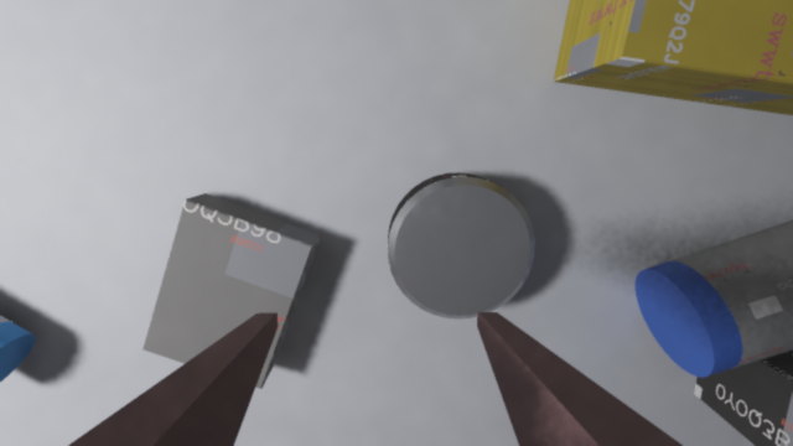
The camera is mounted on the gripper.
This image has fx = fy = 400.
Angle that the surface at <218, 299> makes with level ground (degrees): 0
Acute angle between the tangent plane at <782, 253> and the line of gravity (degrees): 27
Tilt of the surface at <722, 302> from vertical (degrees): 53
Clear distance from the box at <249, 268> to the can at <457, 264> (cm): 4.3
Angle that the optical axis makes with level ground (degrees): 78
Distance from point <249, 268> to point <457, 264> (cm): 12.2
